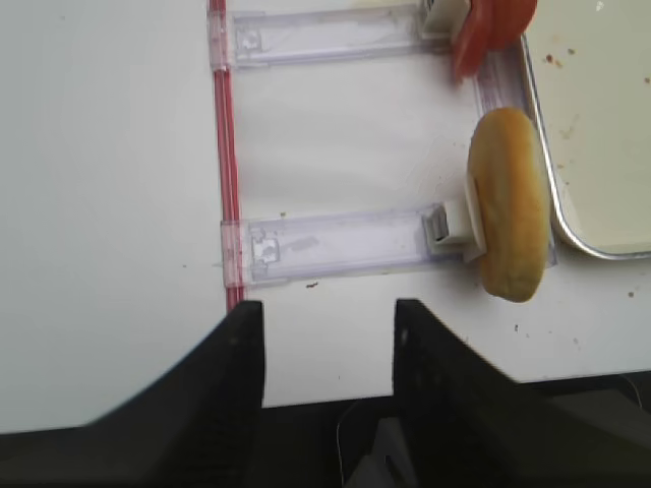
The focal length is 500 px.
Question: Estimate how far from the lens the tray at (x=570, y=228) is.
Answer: Depth: 29.9 cm.

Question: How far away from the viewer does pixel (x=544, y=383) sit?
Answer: I'd say 28.4 cm.

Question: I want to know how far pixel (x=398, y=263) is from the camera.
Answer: It's 29.4 cm away.

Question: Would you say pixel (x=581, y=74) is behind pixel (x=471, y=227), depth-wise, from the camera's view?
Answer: Yes

